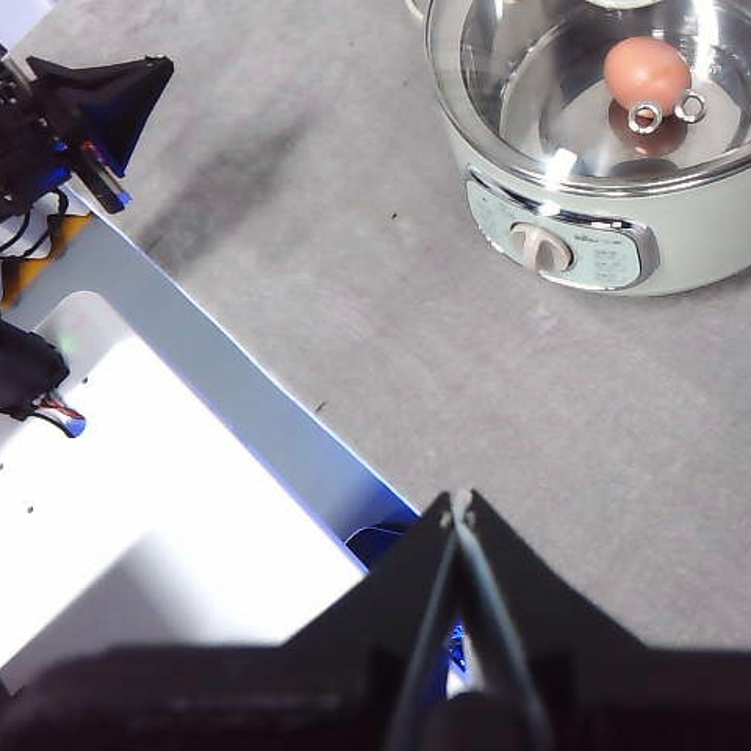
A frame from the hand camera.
Taking error as where the robot ended minus where it should be, in image x increasing rightward: if it should be at the egg at (x=646, y=69) but ended at the lid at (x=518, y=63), is the error positive or negative? -> negative
Does the lid sit sideways between the egg at (x=646, y=69) and the image's left edge? -> yes
Which direction of camera yaw, left or right, would bring the pot at (x=601, y=207) closer to the middle of the image? -> right
